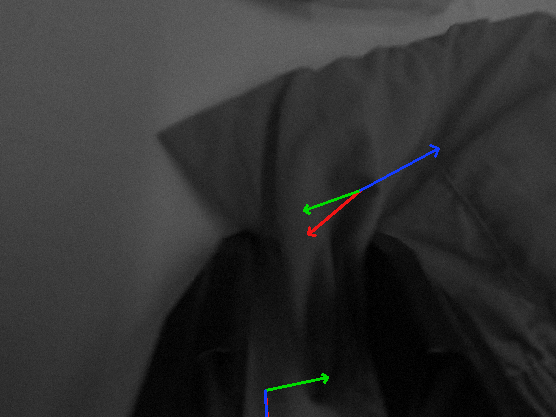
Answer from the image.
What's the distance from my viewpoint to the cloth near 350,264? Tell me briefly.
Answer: 82 mm from the camera.
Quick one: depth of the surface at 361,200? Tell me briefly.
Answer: 87 mm from the camera.
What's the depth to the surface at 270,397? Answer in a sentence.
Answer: That's 89 mm.
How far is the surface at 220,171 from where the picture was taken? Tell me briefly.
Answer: Estimated at 91 mm.
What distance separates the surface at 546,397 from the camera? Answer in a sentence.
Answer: That's 89 mm.
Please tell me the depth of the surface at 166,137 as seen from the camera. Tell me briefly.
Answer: Maybe 96 mm.
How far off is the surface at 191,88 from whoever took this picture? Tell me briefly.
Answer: 115 mm or so.
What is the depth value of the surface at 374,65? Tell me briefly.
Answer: Roughly 110 mm.
